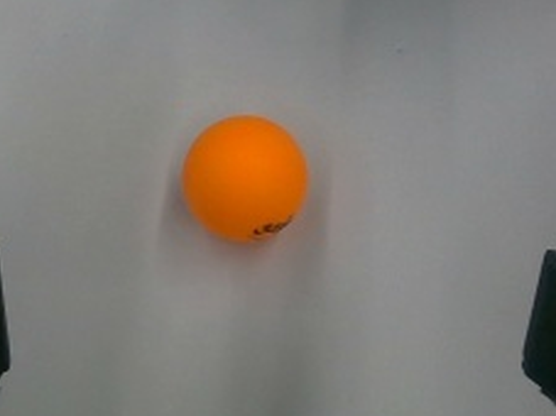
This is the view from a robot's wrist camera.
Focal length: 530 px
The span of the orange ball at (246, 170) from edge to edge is 3.8 cm.
